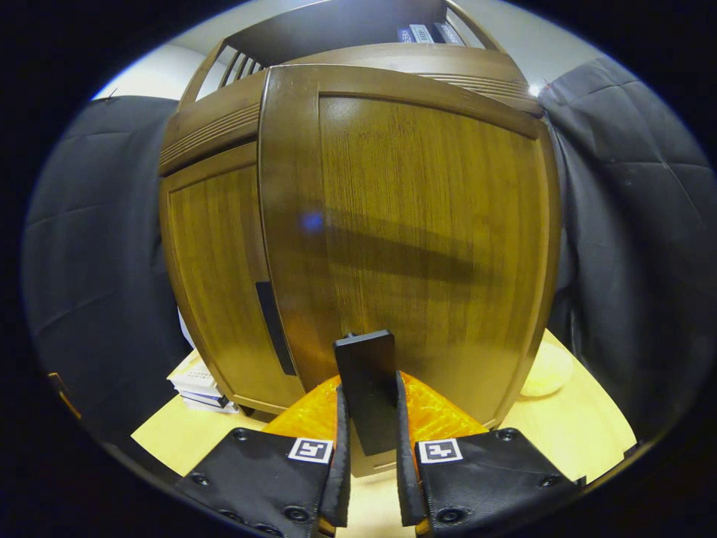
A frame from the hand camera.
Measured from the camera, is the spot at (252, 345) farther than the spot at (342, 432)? yes
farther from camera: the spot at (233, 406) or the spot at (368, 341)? the spot at (233, 406)
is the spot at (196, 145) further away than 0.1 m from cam yes
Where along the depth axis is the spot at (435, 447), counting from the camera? 0.057 m
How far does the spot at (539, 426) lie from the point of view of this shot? 0.290 m
